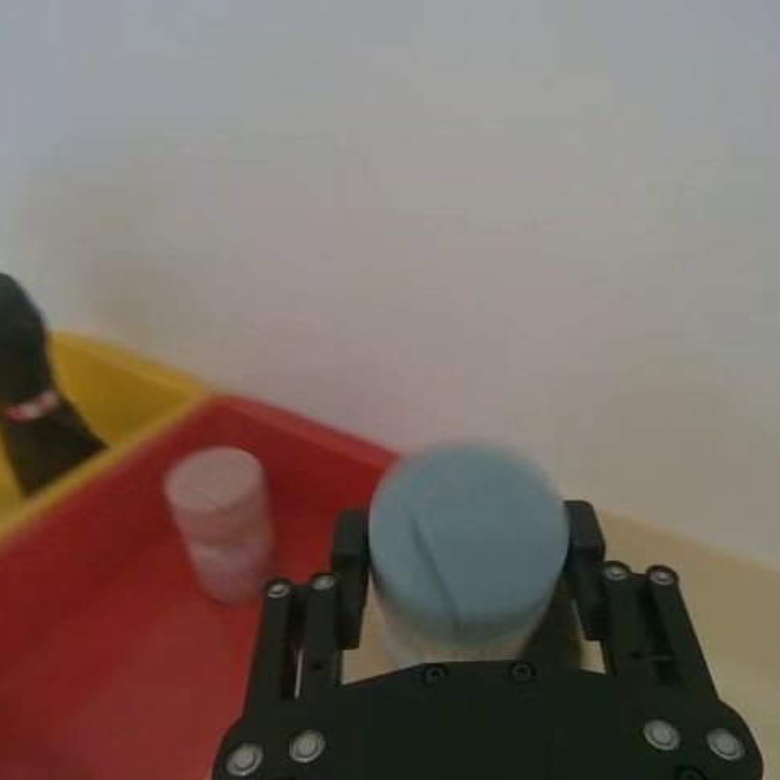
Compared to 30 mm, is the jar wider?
Yes.
